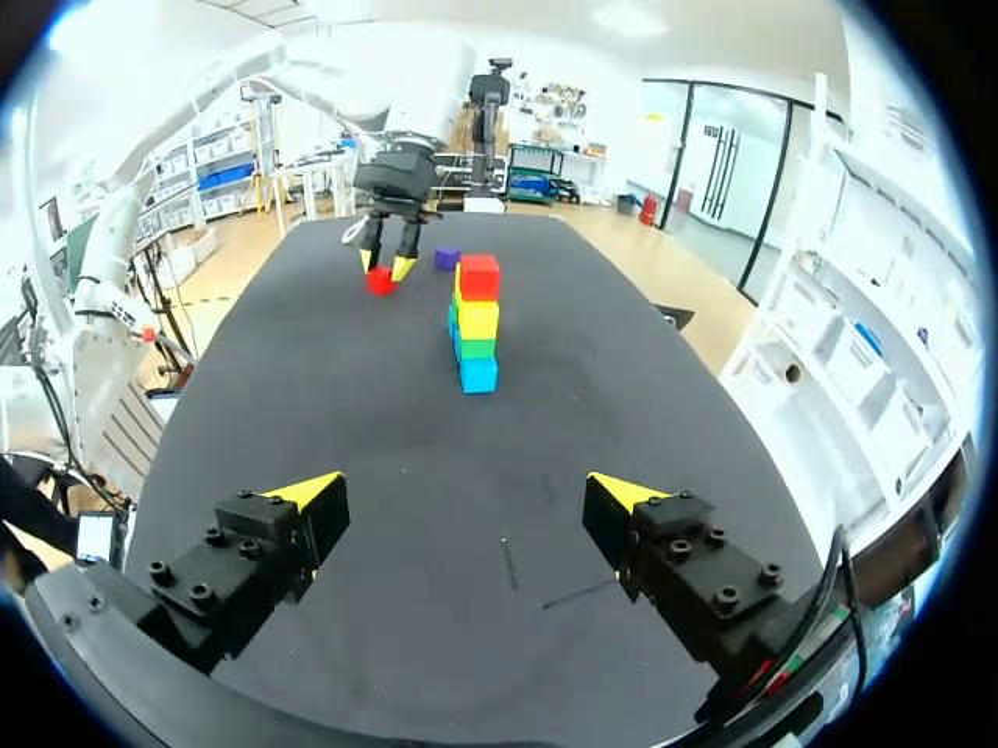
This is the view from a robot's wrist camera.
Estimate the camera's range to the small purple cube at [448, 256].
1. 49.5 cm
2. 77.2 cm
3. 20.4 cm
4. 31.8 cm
1.

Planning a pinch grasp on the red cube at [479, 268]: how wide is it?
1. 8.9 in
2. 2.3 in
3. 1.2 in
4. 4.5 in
3.

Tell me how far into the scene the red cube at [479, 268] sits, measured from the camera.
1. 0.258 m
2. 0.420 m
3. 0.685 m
1.

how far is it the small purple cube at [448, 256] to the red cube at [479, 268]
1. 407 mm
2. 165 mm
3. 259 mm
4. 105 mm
3.

